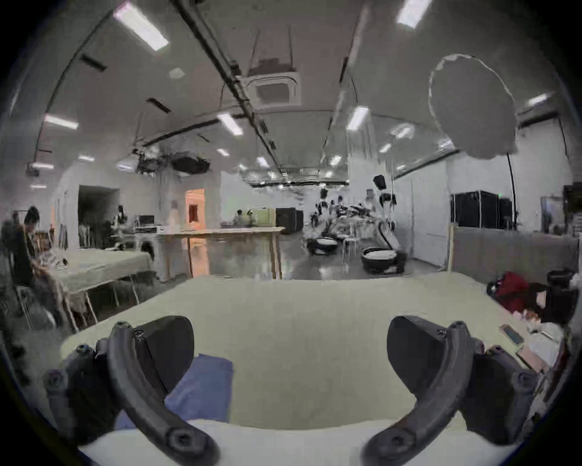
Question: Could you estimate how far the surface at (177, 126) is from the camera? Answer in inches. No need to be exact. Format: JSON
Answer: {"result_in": 181}

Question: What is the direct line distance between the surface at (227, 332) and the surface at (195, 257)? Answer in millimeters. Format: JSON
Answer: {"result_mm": 4234}

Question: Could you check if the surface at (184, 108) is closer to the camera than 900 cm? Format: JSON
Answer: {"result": true}

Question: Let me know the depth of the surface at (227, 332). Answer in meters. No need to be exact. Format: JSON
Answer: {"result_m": 0.53}

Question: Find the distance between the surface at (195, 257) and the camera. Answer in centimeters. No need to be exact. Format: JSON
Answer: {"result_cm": 408}

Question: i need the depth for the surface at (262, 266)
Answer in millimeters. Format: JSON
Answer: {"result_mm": 3250}

